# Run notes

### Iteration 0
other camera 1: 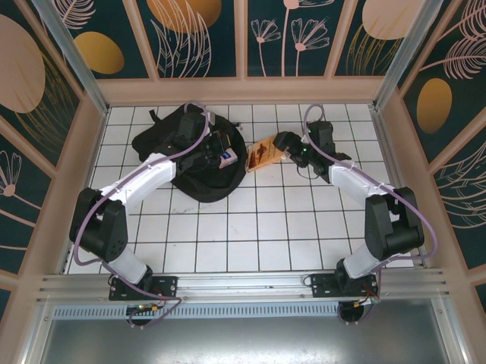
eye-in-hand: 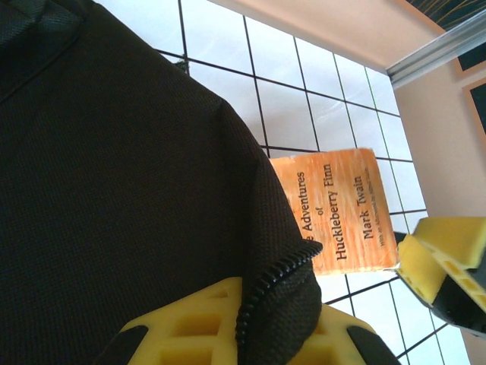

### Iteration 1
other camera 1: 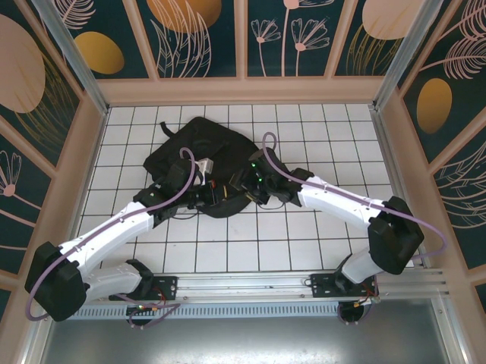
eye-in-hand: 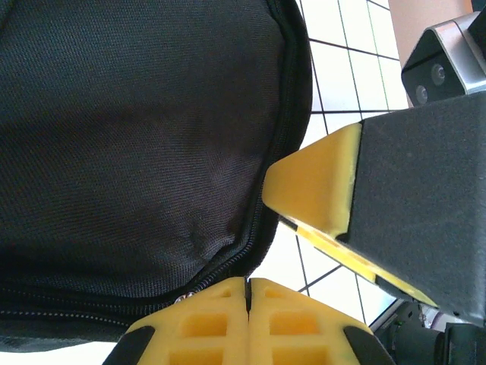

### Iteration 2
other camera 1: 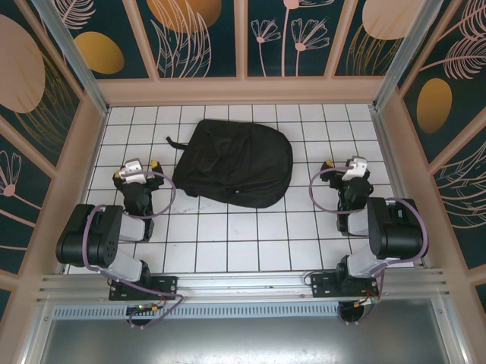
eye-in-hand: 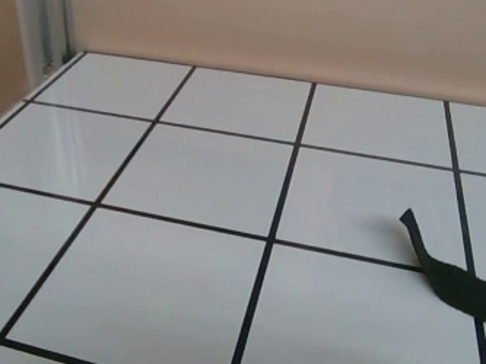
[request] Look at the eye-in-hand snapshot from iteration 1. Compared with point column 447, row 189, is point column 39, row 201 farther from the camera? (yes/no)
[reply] Yes
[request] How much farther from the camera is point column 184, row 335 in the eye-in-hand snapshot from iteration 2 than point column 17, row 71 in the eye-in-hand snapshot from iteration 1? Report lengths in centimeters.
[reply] 14.4
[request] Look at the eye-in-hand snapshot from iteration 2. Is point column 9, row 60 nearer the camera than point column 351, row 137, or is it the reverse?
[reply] point column 351, row 137
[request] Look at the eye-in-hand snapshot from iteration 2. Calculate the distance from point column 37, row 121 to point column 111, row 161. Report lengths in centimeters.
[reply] 7.7
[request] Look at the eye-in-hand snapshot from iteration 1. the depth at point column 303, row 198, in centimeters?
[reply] 9.4
